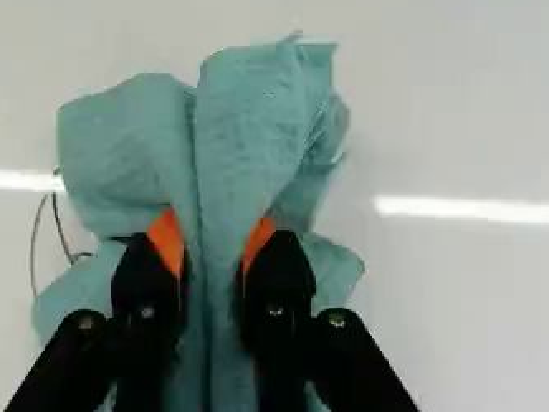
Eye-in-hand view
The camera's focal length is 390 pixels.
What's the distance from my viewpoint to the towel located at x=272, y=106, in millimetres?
Around 161 millimetres
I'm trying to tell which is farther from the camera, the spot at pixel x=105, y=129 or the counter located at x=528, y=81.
The counter located at x=528, y=81
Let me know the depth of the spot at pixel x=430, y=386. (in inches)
Around 8.0 inches
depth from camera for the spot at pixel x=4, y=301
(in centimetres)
Around 18.1 centimetres
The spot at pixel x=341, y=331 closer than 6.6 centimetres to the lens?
No
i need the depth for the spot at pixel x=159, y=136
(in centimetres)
Around 16.9 centimetres
